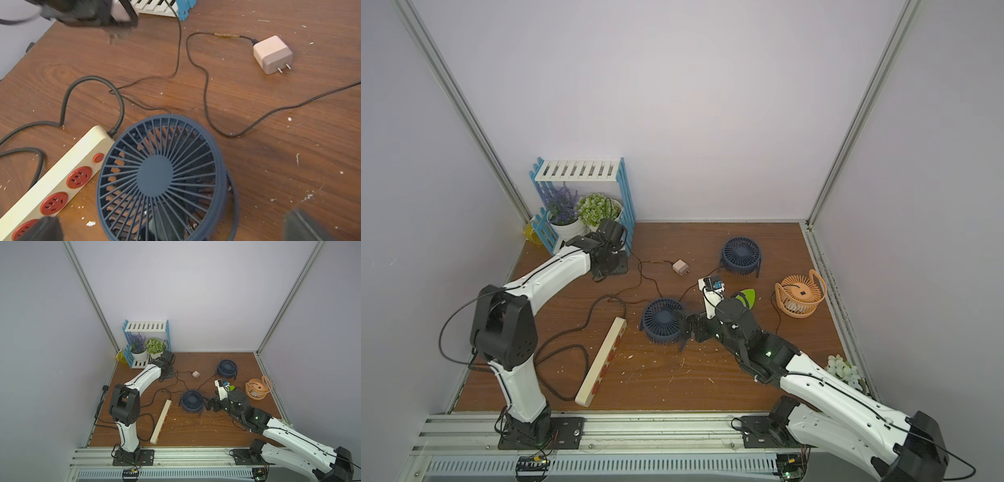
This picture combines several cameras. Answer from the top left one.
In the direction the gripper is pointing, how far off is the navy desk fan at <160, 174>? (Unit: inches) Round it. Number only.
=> 4
